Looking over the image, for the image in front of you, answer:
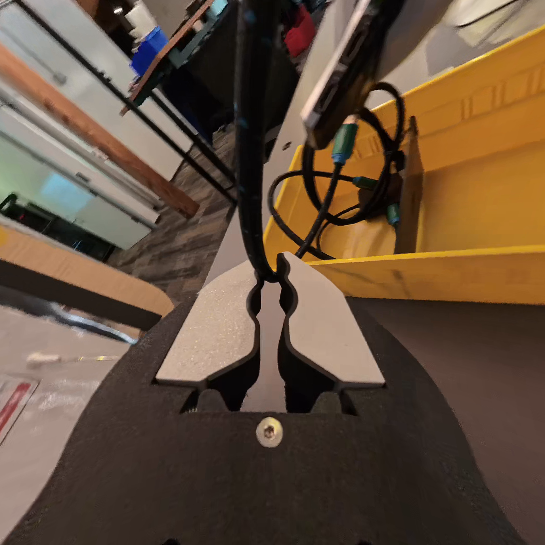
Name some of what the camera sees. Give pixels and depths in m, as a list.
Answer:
- dark upright divider (408, 191): 0.227 m

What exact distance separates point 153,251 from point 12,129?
2029 mm

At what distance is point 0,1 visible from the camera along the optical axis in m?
2.987

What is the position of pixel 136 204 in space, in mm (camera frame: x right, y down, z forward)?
(-2181, -1089, 3664)

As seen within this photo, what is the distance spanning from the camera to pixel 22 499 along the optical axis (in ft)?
0.574

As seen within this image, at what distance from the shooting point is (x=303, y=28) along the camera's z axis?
3328 millimetres

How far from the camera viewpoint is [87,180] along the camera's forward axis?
319.0 centimetres

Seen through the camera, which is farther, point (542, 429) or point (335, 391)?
point (542, 429)

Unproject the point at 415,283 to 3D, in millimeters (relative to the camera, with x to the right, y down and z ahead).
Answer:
(123, 10, 198)

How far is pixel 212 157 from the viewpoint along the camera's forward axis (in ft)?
7.578

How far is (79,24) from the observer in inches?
147.28

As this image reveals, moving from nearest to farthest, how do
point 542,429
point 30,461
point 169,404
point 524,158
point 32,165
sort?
1. point 169,404
2. point 542,429
3. point 30,461
4. point 524,158
5. point 32,165

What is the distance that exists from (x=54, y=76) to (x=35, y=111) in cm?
82.7

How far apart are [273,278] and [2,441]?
10.08 inches

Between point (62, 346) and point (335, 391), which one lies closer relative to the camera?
point (335, 391)

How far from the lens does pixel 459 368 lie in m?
0.192

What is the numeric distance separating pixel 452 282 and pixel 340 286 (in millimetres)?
100

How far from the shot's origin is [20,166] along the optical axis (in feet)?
9.906
